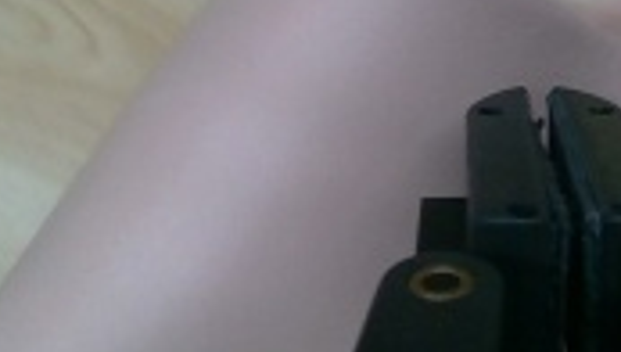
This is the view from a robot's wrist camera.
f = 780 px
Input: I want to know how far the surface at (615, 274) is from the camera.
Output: Maybe 7.7 cm.
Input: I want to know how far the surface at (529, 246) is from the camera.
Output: Maybe 8.0 cm.
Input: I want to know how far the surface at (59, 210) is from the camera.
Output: Maybe 22.1 cm.
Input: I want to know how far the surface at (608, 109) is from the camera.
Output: Maybe 11.8 cm.
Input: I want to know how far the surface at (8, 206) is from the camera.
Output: Maybe 22.7 cm.
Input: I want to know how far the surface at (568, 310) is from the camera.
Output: Maybe 8.4 cm.
